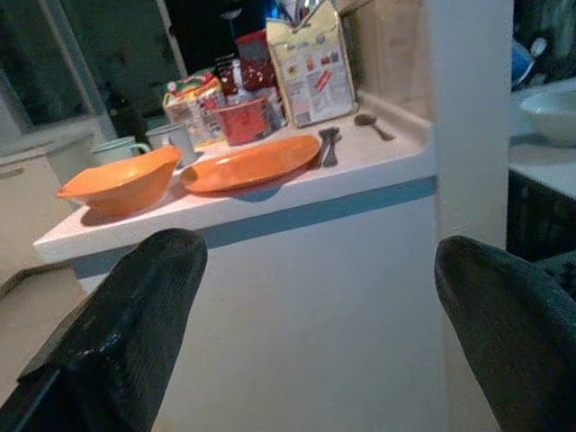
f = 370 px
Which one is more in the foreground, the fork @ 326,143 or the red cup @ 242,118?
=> I'd say the fork.
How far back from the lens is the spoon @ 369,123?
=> Looks like 67.4 centimetres.
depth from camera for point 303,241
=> Approximately 54.0 centimetres.
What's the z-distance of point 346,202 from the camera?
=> I'd say 51.4 centimetres.
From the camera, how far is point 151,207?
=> It's roughly 53.0 centimetres from the lens.
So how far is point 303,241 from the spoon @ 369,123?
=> Around 27.8 centimetres.
